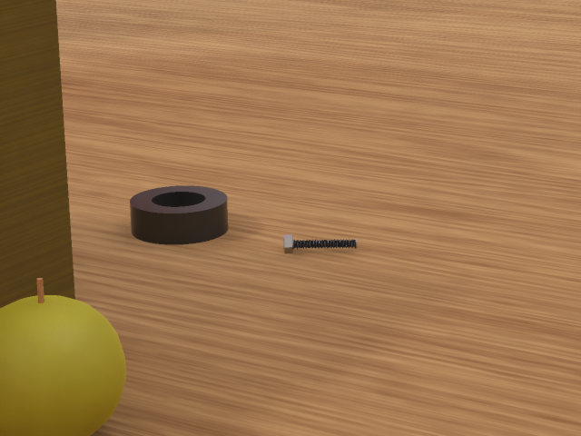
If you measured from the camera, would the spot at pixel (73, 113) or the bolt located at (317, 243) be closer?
the bolt located at (317, 243)
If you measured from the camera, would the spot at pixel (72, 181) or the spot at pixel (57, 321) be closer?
the spot at pixel (57, 321)
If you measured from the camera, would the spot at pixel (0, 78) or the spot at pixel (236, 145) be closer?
the spot at pixel (0, 78)
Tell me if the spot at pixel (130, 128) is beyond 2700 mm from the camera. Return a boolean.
false
